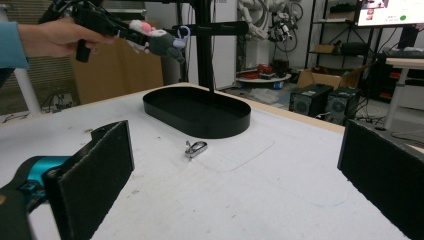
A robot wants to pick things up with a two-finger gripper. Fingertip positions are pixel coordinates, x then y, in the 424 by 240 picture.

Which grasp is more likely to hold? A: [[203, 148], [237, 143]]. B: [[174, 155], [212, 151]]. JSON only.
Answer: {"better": "B", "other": "finger_hits_object"}

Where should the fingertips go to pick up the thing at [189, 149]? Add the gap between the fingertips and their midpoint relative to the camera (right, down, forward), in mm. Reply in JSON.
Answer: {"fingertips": [[176, 159], [216, 139]], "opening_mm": 86, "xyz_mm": [-23, 48, 356]}

